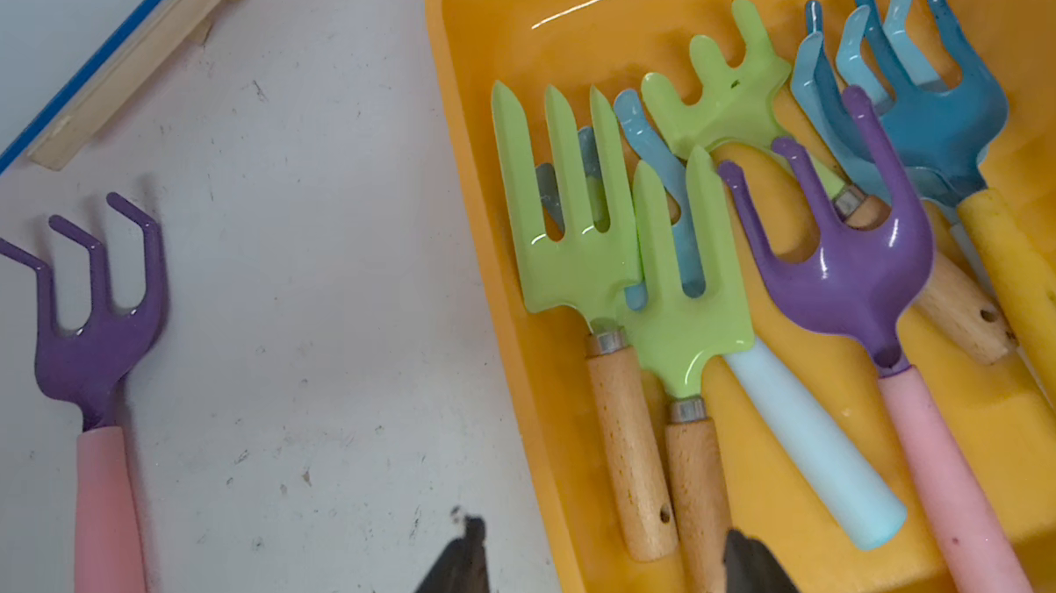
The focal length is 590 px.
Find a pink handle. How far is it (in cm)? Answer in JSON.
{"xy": [986, 571], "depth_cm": 21.7}
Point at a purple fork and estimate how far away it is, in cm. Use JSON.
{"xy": [845, 294], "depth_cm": 24.9}
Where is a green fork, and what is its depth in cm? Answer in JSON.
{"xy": [576, 272], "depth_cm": 24.8}
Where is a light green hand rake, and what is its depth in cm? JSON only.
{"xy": [734, 114], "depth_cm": 28.3}
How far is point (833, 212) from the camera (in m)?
0.255
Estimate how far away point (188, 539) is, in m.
0.278
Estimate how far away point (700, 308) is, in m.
0.254
